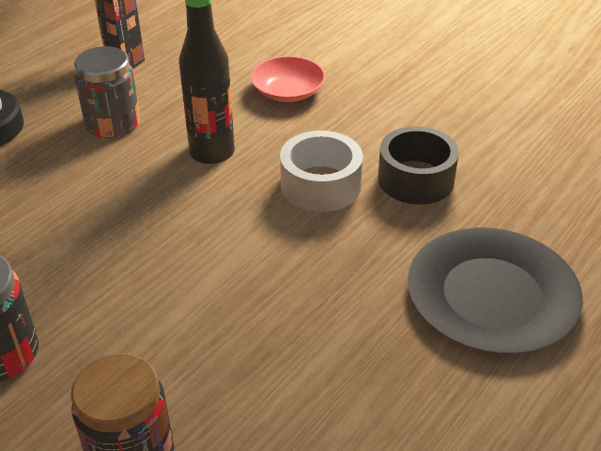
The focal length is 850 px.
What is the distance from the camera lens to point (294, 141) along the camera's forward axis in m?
1.054

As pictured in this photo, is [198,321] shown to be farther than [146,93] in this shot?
No

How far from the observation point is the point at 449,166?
3.331ft

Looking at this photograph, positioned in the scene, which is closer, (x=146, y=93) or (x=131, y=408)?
(x=131, y=408)

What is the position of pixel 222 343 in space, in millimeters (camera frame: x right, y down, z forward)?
(-81, 122, 877)

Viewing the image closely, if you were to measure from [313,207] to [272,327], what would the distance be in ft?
0.622

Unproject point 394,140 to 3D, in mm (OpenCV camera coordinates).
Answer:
(118, -107, 1064)

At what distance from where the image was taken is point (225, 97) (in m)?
1.046

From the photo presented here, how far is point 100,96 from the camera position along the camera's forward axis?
3.573 ft

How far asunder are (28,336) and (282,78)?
1.874 ft

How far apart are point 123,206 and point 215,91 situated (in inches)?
7.06

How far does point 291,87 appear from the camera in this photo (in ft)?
4.011

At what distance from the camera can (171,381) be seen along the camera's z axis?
2.760ft

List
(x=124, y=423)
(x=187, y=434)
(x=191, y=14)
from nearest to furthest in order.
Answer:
1. (x=124, y=423)
2. (x=187, y=434)
3. (x=191, y=14)

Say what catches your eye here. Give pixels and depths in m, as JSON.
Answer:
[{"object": "bowl", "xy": [287, 78], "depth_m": 1.241}, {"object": "plate", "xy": [495, 289], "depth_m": 0.926}, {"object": "jar", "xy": [120, 406], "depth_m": 0.647}]

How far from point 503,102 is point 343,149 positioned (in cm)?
28.3

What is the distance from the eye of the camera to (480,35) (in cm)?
133.9

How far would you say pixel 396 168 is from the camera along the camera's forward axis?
3.329 feet
